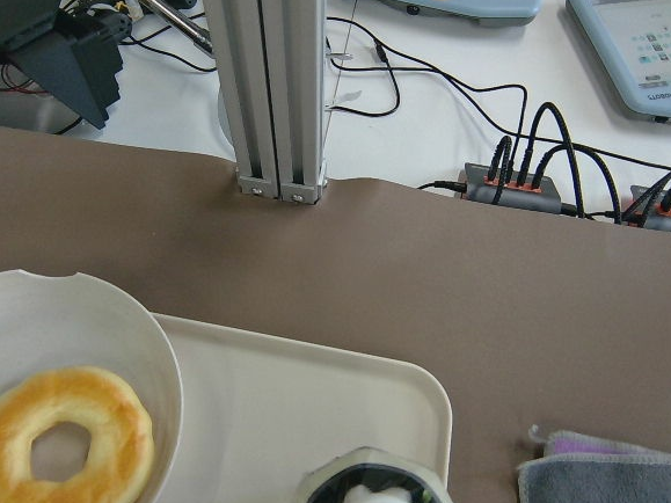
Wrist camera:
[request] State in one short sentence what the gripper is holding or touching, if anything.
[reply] No gripper can be clearly made out, and nothing is seen being held.
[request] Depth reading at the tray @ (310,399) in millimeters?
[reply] 362
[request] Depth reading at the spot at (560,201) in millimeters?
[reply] 522
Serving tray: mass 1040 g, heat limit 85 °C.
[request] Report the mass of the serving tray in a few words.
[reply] 1040 g
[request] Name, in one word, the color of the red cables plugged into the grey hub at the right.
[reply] Black
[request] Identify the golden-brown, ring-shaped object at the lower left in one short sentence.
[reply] It is a ring-shaped piece of bread, like a bagel or donut.
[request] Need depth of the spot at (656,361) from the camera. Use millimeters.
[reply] 383
